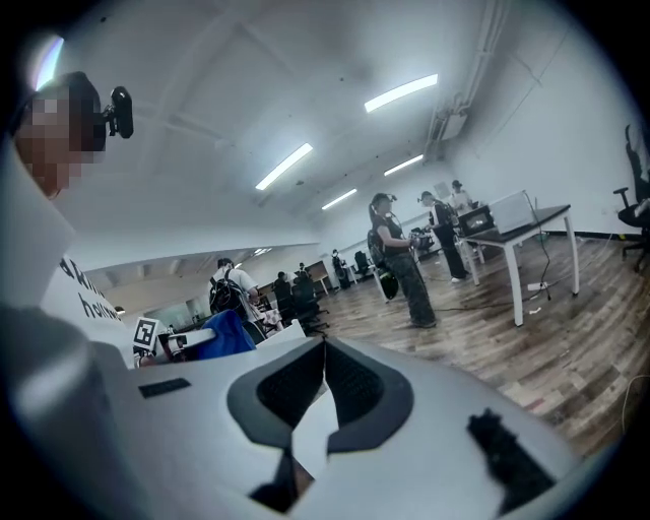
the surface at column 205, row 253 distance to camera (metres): 2.4
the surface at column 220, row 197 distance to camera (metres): 2.9
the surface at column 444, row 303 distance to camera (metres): 1.7
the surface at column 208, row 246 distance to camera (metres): 2.5
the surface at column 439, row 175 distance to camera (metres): 3.9
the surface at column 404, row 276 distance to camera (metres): 1.5
